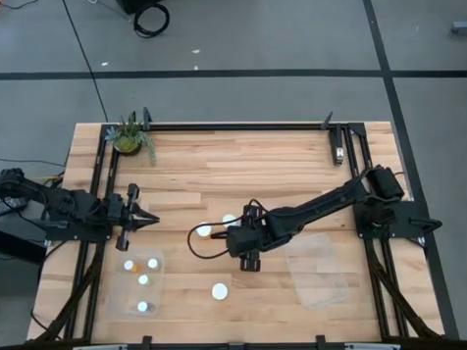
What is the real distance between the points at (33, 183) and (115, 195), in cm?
26.0
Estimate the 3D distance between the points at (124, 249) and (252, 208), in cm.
35.9
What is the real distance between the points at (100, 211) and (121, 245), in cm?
11.2
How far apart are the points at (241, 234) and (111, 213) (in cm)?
33.0
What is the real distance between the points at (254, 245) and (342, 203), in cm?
22.5
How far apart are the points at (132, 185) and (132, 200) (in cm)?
4.4
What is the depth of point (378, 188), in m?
0.687
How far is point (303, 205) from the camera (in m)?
0.699
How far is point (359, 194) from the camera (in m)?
0.650
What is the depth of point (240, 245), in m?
0.726
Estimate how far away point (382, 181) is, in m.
0.683
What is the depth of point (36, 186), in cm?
86.3
